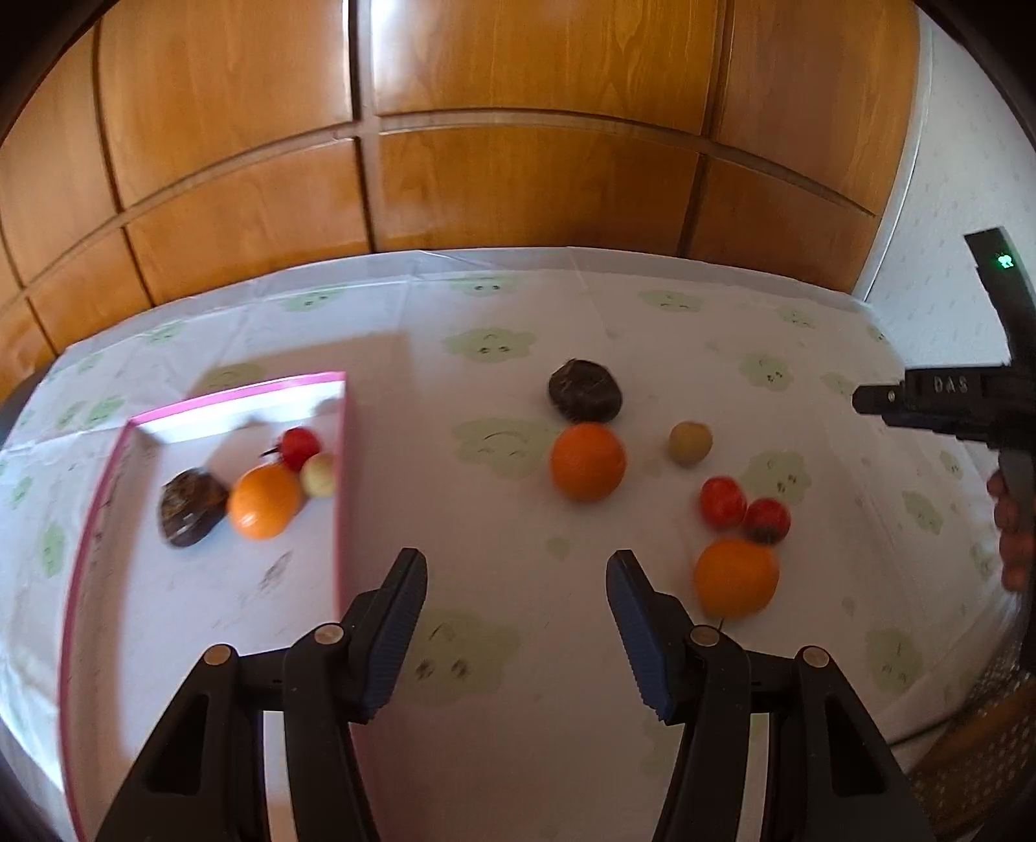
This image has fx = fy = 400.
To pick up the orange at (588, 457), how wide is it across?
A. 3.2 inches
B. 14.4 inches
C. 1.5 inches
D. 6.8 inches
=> C.
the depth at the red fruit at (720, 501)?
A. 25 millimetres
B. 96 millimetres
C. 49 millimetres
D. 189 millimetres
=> D.
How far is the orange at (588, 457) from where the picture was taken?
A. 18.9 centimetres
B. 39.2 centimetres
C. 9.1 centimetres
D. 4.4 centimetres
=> A.
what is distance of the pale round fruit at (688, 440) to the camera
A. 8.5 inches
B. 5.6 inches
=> A.
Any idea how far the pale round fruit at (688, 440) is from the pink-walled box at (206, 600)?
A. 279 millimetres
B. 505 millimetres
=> A.
